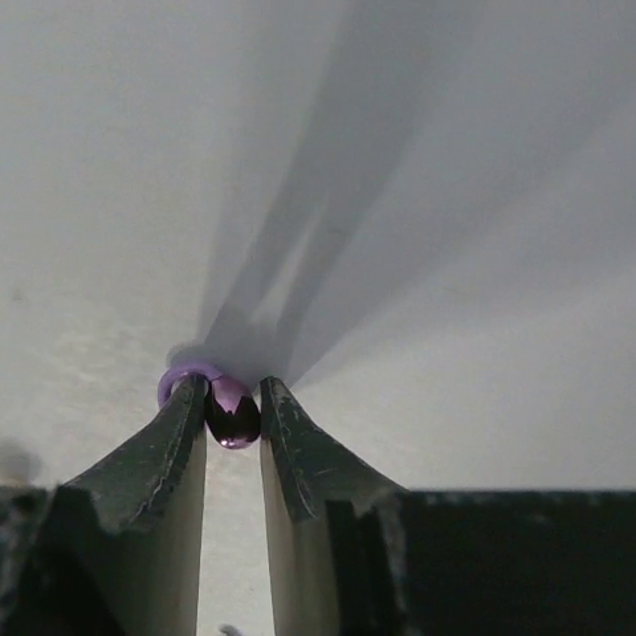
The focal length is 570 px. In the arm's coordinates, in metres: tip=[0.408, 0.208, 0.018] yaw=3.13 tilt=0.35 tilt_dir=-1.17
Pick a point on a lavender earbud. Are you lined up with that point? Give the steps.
Lavender earbud: pixel (229, 403)
Where the gripper would land: (234, 385)
Offset right in the image: about -0.001 m
Offset up in the image: about -0.003 m
Image right, in the arm's axes = (cos(yaw), sin(yaw)) = (cos(3.13), sin(3.13)) = (-1.000, 0.012)
Image up, in the arm's axes = (-sin(yaw), cos(yaw)) = (-0.012, -1.000)
Move = offset right * image right + offset up * image up = -0.001 * (-1.000, 0.012) + (-0.003) * (-0.012, -1.000) = (0.001, 0.003) m
New position = tip + move = (0.408, 0.208) + (0.001, 0.003) = (0.409, 0.211) m
Distance to move = sqrt(0.001^2 + 0.003^2) = 0.003 m
Lined up (within 0.02 m)? 0.003 < 0.02, so yes
